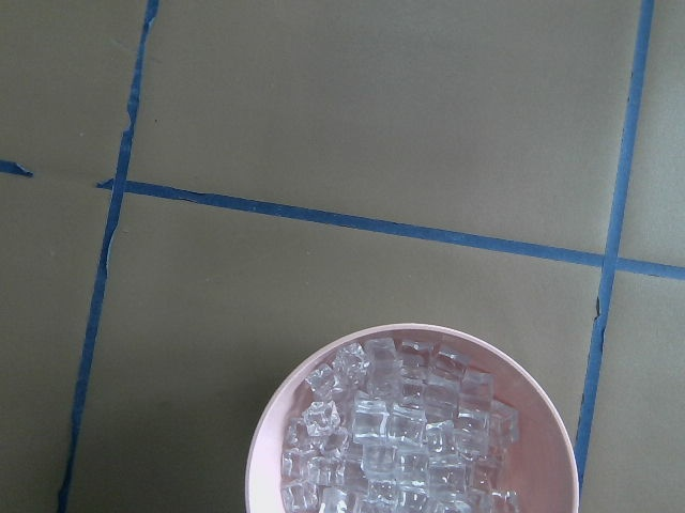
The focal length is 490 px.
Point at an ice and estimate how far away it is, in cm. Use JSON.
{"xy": [322, 419], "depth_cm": 34.6}
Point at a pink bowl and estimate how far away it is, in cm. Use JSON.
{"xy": [543, 476], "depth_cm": 32.6}
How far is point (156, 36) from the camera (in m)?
0.41
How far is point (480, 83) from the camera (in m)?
0.40
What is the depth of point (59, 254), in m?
0.41
